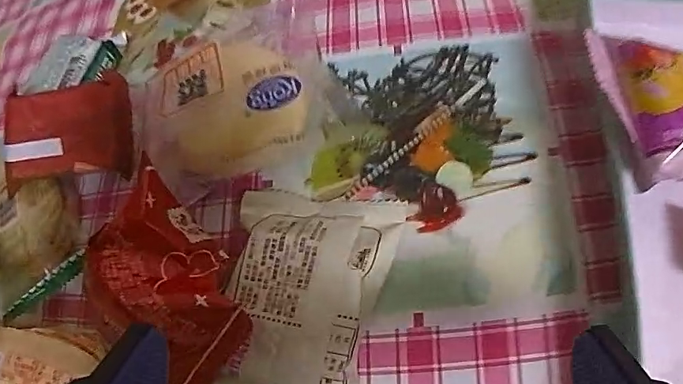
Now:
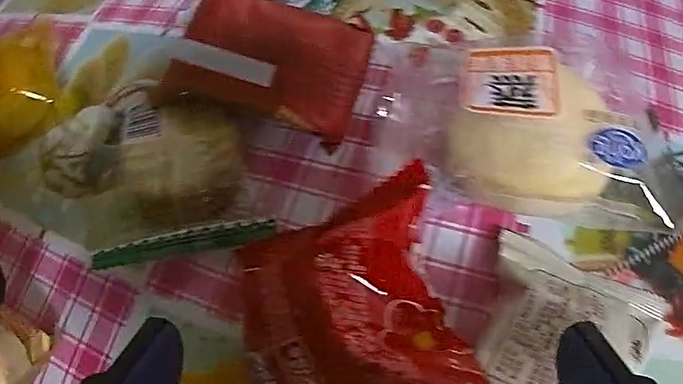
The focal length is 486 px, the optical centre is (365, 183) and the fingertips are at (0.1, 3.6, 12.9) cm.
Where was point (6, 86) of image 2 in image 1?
out of view
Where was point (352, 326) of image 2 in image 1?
[124, 298]
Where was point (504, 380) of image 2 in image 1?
[246, 312]
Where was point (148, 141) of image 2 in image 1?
[12, 223]
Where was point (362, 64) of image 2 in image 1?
[118, 107]
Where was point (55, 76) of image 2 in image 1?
out of view
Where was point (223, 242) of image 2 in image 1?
[74, 272]
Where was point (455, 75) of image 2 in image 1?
[160, 94]
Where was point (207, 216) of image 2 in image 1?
[62, 257]
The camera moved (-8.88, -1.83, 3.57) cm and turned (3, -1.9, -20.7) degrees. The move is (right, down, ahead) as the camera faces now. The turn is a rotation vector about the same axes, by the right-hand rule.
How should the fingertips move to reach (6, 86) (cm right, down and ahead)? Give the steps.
Same point in image 1: out of view, so can't triangulate
Depth by eye: about 17.3 cm
Right of the camera: about -16.3 cm
Down from the camera: about -4.4 cm
From the fingertips = (right, down, depth) - fingertips = (-16.3, -4.4, 17.3) - (0.1, 3.6, 12.9) = (-16.4, -8.0, 4.4) cm
Between the fingers? no
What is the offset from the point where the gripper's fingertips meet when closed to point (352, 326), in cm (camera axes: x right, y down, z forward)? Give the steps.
Same point in image 1: (124, 298)
Lens distortion: too large to triangulate
Depth by eye: about 11.3 cm
Right of the camera = (x - centre x) * depth / focal length = (352 - 365) * 11.3 / 486 = -0.3 cm
Down from the camera = (y - centre y) * depth / focal length = (326 - 183) * 11.3 / 486 = 3.3 cm
From the fingertips = (right, down, depth) - fingertips = (-0.3, 3.3, 11.3) - (0.1, 3.6, 12.9) = (-0.4, -0.3, -1.6) cm
Between the fingers? yes
